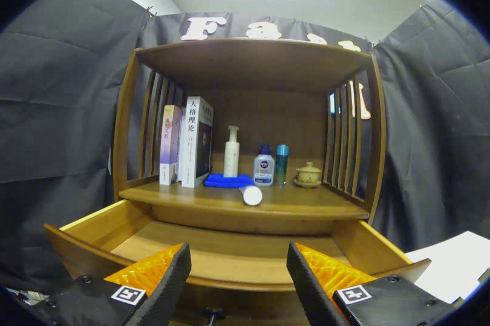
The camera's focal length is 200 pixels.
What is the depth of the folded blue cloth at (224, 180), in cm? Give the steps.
True span ≈ 13.1 cm
Edge pixels: (205, 180), (253, 182)
Span in the image = sqrt((253 - 205)^2 + (182 - 180)^2) = 48 px
Depth = focal length * true span / span in the image = 200 * 13.1 / 48 = 54.6 cm
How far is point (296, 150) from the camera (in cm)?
66.8
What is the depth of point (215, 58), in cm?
42.4
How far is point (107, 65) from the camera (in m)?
0.766
